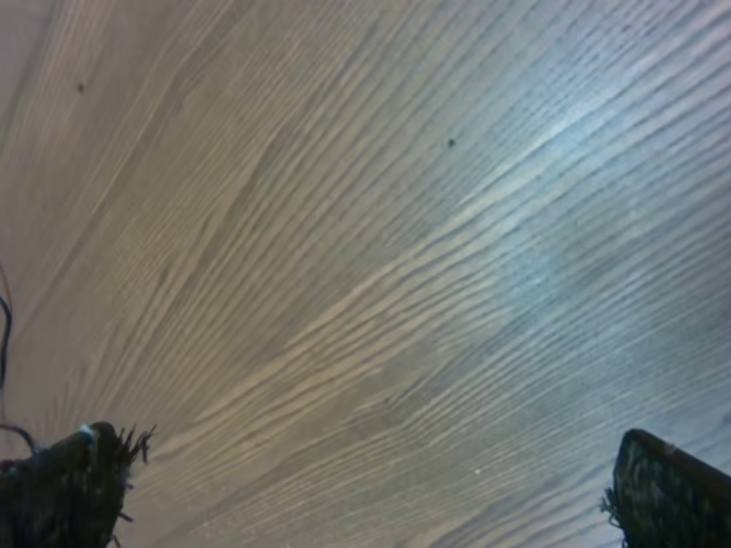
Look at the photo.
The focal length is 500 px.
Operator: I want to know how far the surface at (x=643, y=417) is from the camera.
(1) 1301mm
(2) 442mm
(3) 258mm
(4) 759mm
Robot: 3
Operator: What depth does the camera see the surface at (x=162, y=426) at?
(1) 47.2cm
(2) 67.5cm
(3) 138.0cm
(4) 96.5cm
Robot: 1
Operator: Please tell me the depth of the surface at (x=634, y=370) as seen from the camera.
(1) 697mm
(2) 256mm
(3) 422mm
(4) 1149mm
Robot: 2
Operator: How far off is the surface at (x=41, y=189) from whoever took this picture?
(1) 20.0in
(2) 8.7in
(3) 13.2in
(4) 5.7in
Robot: 1
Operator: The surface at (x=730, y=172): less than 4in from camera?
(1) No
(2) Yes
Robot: 1
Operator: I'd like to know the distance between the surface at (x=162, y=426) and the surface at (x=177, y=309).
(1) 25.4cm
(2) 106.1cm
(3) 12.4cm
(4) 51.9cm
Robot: 3
